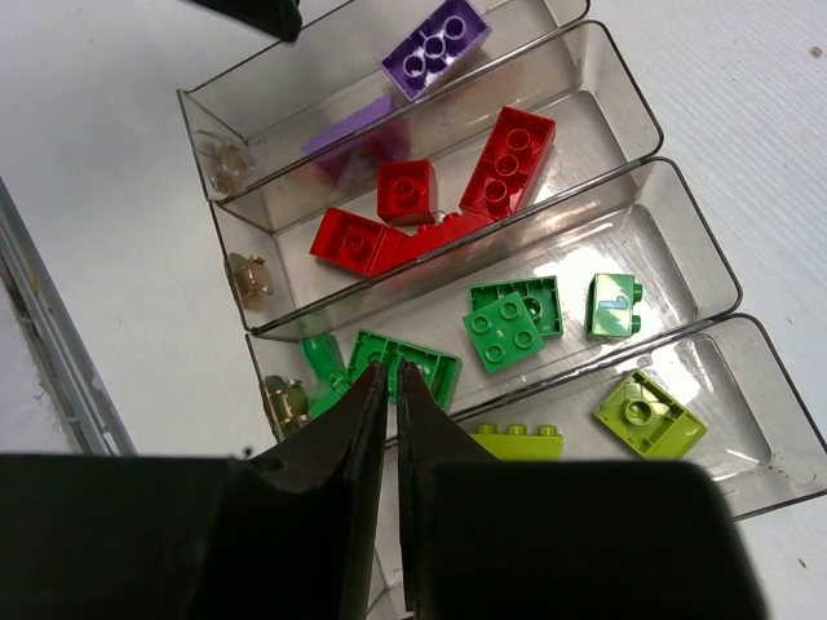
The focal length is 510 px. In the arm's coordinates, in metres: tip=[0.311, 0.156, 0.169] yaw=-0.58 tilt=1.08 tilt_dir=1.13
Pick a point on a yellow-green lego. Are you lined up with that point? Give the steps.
Yellow-green lego: pixel (538, 448)
Going straight down, the gripper lands at: (392, 373)
Offset right in the picture ~ 0.040 m
Offset up in the picture ~ -0.030 m
Picture right, in the arm's axes = (cos(yaw), sin(yaw)) = (cos(-0.58), sin(-0.58)) = (0.836, -0.548)
Picture up, in the arm's axes = (-sin(yaw), cos(yaw)) = (0.548, 0.836)
Move = offset right * picture right + offset up * picture up = 0.040 * (0.836, -0.548) + (-0.030) * (0.548, 0.836) = (0.017, -0.047) m
Target = tip + move = (0.311, 0.156) + (0.017, -0.047) = (0.328, 0.109) m
Length of the move = sqrt(0.017**2 + (-0.047)**2) = 0.050 m
Lined up (within 0.02 m)? 0.050 >= 0.02, so no
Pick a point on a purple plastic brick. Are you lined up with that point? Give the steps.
Purple plastic brick: pixel (455, 29)
Going straight down, the gripper lands at: (392, 373)
Offset right in the picture ~ -0.001 m
Offset up in the picture ~ 0.216 m
Picture right, in the arm's axes = (cos(yaw), sin(yaw)) = (cos(-0.58), sin(-0.58)) = (0.836, -0.548)
Picture up, in the arm's axes = (-sin(yaw), cos(yaw)) = (0.548, 0.836)
Move = offset right * picture right + offset up * picture up = -0.001 * (0.836, -0.548) + 0.216 * (0.548, 0.836) = (0.118, 0.181) m
Target = tip + move = (0.311, 0.156) + (0.118, 0.181) = (0.429, 0.337) m
Length of the move = sqrt(0.118**2 + 0.181**2) = 0.216 m
Lined up (within 0.02 m)? 0.216 >= 0.02, so no
